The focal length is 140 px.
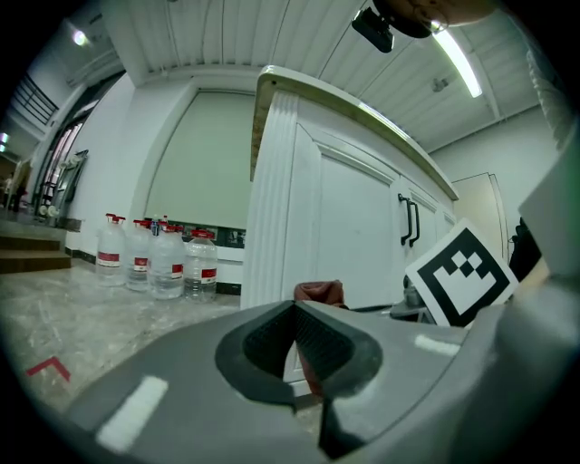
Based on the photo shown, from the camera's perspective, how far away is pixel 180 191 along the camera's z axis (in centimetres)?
113.7

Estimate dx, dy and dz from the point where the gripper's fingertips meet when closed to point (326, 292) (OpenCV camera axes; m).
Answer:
(0.038, 0.022, 0.052)

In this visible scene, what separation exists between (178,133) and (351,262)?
212.2cm

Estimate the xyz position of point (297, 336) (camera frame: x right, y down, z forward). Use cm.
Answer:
(0.6, 8.6, 9.7)

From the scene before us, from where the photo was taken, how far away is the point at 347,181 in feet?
0.751

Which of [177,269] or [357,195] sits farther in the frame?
[177,269]

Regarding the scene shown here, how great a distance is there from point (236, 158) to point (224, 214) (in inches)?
25.24

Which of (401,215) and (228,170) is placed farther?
(228,170)

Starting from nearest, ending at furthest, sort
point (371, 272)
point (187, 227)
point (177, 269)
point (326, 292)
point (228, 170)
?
point (326, 292), point (371, 272), point (177, 269), point (187, 227), point (228, 170)

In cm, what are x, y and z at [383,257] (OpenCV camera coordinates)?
(18.8, 5.0, 24.0)

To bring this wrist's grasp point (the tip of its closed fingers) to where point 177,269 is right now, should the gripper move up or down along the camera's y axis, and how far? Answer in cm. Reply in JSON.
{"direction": "down", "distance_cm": 19.6}

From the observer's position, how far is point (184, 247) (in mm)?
859

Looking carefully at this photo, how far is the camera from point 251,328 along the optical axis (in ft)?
0.211

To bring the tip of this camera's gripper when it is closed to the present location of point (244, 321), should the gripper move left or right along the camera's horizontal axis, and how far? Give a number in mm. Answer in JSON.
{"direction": "left", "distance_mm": 35}

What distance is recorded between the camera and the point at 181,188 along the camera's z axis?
114.2cm

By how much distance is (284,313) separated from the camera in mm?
92

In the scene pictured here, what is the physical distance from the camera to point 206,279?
2.611 ft

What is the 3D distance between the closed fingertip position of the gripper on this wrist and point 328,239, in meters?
0.115

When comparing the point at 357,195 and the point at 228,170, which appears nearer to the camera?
the point at 357,195

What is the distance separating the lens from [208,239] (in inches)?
36.06

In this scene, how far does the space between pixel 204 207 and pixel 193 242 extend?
48.4 centimetres

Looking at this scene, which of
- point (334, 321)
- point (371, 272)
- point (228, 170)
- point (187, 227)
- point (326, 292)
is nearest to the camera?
point (334, 321)

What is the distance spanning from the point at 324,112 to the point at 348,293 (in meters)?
0.353

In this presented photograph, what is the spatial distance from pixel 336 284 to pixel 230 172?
148.7 centimetres

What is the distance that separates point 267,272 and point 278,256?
0.025 metres

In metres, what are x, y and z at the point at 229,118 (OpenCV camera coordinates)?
(-0.753, -1.439, 1.330)

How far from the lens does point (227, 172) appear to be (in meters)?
1.283
